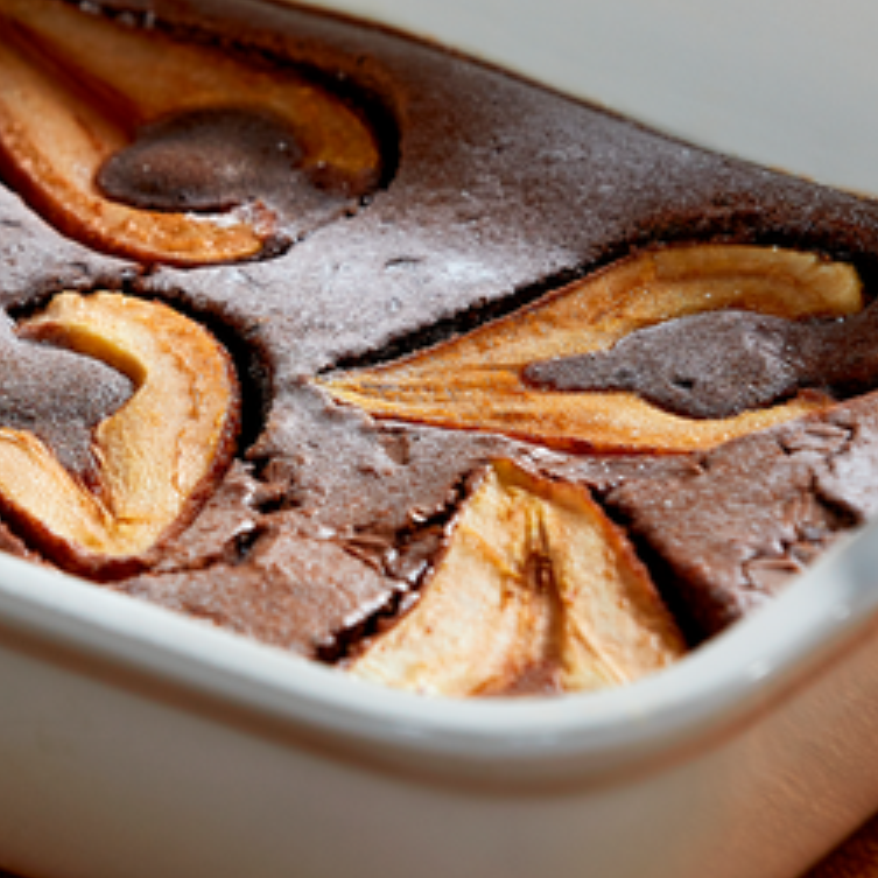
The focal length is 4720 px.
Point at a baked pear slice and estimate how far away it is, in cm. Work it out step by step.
Pixel: (592, 327)
Edge pixels: (334, 397), (858, 285)
Span in the image = sqrt((858 - 334)**2 + (397 - 285)**2) = 536 px
Real span ~ 7.0 cm
Depth = focal length * real span / span in the image = 4720 * 7.0 / 536 = 61.6 cm
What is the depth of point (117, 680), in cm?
53.0
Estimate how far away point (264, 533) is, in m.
0.58
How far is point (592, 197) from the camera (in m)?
0.64
